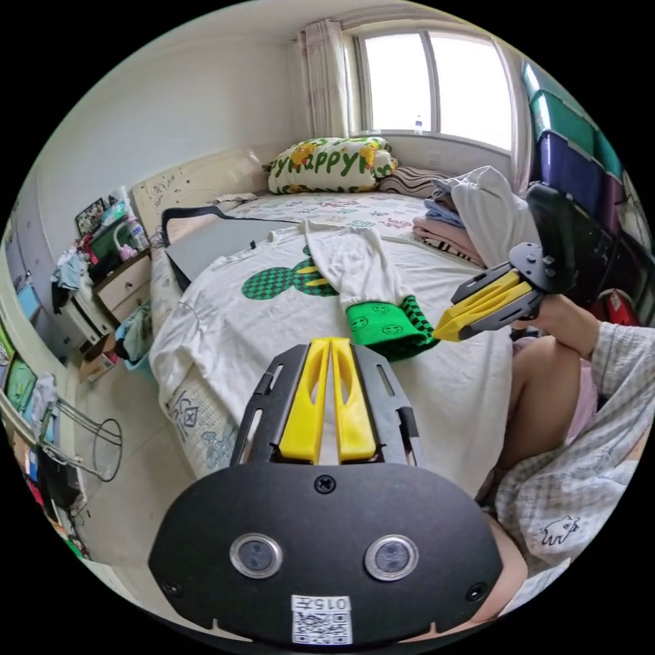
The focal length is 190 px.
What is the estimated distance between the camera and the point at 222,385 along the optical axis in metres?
0.218

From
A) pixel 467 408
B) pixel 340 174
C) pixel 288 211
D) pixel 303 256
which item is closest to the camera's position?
pixel 467 408

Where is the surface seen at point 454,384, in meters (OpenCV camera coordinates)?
(0.145, 0.058, 0.189)

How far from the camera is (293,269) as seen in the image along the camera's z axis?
0.385 meters

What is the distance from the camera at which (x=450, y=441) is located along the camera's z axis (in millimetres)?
149

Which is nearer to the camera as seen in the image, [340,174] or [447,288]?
[447,288]

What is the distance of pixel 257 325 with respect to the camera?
0.916 feet

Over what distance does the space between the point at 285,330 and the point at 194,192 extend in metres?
1.878

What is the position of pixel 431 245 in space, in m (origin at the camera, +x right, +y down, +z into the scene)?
(0.295, -0.255, 0.471)

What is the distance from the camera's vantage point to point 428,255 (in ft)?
1.306

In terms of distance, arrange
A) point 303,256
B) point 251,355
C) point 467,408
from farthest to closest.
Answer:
point 303,256 → point 251,355 → point 467,408

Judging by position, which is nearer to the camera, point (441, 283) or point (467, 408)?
point (467, 408)

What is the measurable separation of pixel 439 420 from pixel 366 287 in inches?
8.76

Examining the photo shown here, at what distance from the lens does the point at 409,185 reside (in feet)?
3.359

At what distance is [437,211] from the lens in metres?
0.453

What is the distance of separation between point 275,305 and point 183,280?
0.384m

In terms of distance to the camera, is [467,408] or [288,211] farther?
[288,211]

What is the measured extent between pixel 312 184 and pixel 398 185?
0.645 m

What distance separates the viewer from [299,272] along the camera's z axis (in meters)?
0.372

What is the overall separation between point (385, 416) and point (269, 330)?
22.9 centimetres

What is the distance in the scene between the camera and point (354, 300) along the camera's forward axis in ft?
0.918

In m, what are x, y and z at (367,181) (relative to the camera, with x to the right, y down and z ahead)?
(0.268, -1.062, 1.073)

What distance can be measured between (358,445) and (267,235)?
666mm
